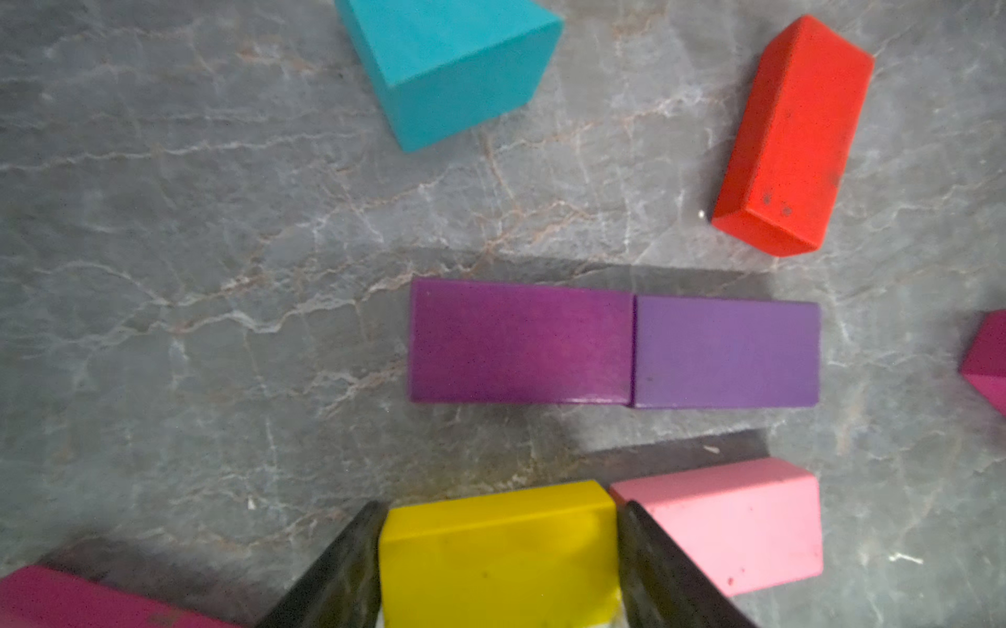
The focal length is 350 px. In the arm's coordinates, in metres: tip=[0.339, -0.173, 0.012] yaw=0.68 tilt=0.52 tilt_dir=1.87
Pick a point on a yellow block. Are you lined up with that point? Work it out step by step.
Yellow block: at (508, 559)
Spot straight below the gripper: (499, 516)
Gap right in the image ≈ 0.000 m
Gap up in the image ≈ -0.004 m
Image right, in the arm's axes = (cos(yaw), sin(yaw)) = (cos(0.68), sin(0.68)) = (0.778, 0.629)
Image up, in the arm's axes = (-sin(yaw), cos(yaw)) = (-0.629, 0.778)
Move = gap right × image right + gap up × image up = 0.000 × (0.778, 0.629) + (-0.004) × (-0.629, 0.778) = (0.003, -0.003) m
Goal = tip + move = (0.339, -0.173) + (0.003, -0.003) = (0.342, -0.176) m
Length of the move = √(0.003² + (-0.003)²) = 0.004 m
Lined up (within 0.02 m)? 0.004 < 0.02, so yes
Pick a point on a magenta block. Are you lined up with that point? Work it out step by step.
Magenta block: at (508, 343)
Spot straight below the gripper: (499, 516)
Gap right in the image ≈ 0.002 m
Gap up in the image ≈ 0.045 m
Image right, in the arm's axes = (cos(yaw), sin(yaw)) = (cos(0.68), sin(0.68)) = (0.778, 0.629)
Image up, in the arm's axes = (-sin(yaw), cos(yaw)) = (-0.629, 0.778)
Move = gap right × image right + gap up × image up = 0.002 × (0.778, 0.629) + 0.045 × (-0.629, 0.778) = (-0.027, 0.036) m
Goal = tip + move = (0.339, -0.173) + (-0.027, 0.036) = (0.312, -0.137) m
Length of the move = √((-0.027)² + 0.036²) = 0.045 m
Lined up (within 0.02 m)? 0.045 ≥ 0.02, so no
